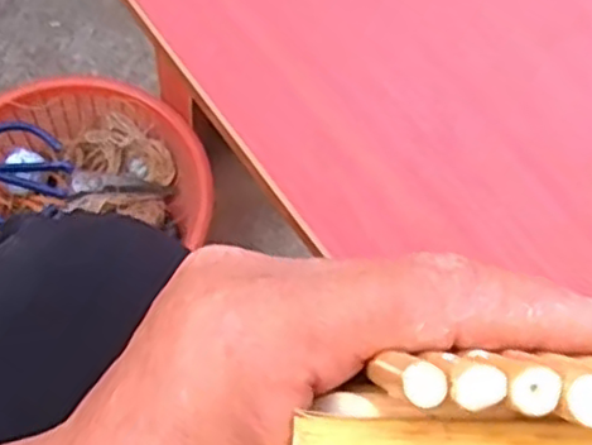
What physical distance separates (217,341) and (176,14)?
55.8 cm

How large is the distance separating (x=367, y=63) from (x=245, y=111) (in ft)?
0.362

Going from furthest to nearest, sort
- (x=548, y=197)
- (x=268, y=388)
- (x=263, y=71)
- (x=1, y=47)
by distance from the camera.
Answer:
(x=1, y=47)
(x=263, y=71)
(x=548, y=197)
(x=268, y=388)

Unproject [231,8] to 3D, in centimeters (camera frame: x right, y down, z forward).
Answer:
(-5.4, -17.8, 67.4)

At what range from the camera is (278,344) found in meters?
0.152

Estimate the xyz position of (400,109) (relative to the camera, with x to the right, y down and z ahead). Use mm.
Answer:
(84, -91, 653)

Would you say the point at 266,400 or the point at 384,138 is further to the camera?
the point at 384,138

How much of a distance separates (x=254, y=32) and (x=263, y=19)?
0.014 meters

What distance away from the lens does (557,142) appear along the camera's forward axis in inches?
24.49

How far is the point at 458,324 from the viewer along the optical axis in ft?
0.513

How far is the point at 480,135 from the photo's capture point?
635mm

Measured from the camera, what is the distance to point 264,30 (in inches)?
26.53

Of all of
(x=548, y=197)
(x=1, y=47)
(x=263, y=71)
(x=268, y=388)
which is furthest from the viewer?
(x=1, y=47)

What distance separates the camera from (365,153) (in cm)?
63.7

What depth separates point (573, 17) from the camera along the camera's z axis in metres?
0.693

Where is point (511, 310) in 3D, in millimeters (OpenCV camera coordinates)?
(42, 17, 159)

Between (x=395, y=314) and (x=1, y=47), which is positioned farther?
(x=1, y=47)

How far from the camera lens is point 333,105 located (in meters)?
0.655

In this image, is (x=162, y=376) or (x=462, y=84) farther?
(x=462, y=84)

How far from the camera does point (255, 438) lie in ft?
0.497

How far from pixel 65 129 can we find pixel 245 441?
29.65 inches

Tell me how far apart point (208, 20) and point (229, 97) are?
7.2cm
